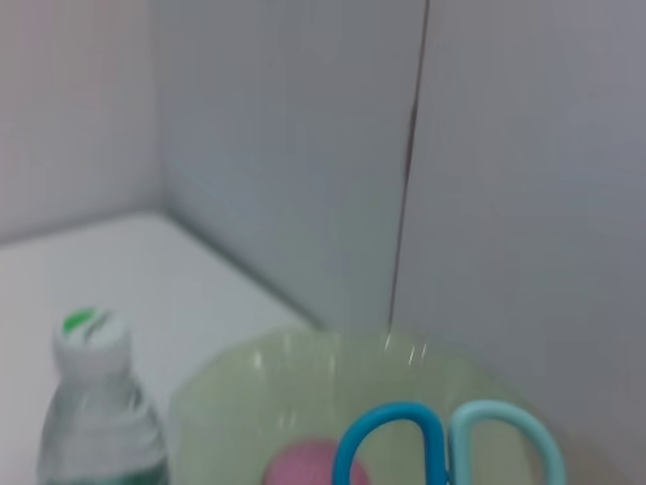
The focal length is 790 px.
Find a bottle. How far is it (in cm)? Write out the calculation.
Pixel: (102, 470)
Endpoints: (37, 472), (167, 465)
Apparent size = √((167 − 37)² + (472 − 465)²) = 130 px
Real size ≈ 5.7 cm
Distance from the camera = focal length × real size / apparent size = 790 × 5.7 / 130 = 34.6 cm
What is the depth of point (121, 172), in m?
0.85
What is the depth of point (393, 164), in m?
0.54
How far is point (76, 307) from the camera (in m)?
0.70
